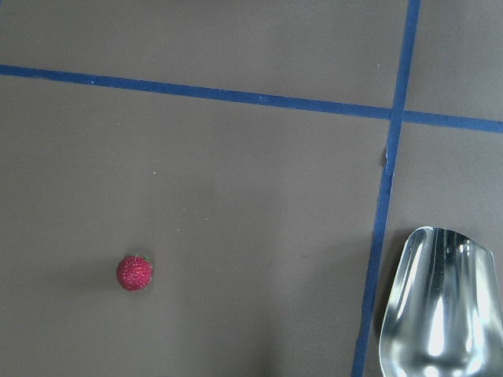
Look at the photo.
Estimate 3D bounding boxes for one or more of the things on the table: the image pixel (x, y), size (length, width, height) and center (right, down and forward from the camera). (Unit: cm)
red raspberry: [133, 272]; [2.8, 2.7, 3.0]; [-10.5, 7.7, 33.5] cm

